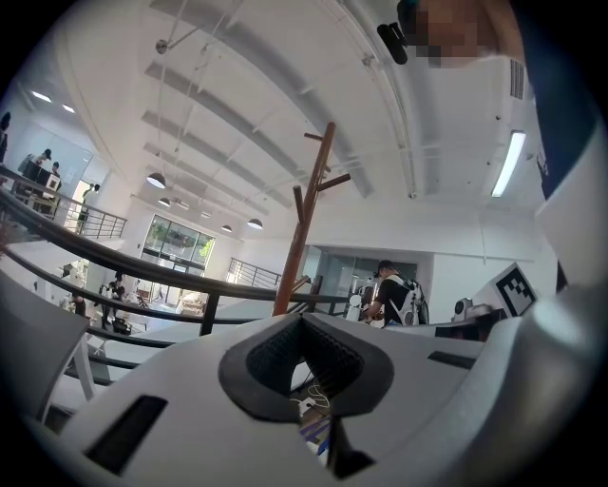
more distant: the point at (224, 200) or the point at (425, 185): point at (224, 200)
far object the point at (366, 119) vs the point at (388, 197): point at (388, 197)
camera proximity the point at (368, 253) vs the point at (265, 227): point at (368, 253)
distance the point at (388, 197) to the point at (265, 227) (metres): 4.53
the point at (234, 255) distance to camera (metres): 6.24
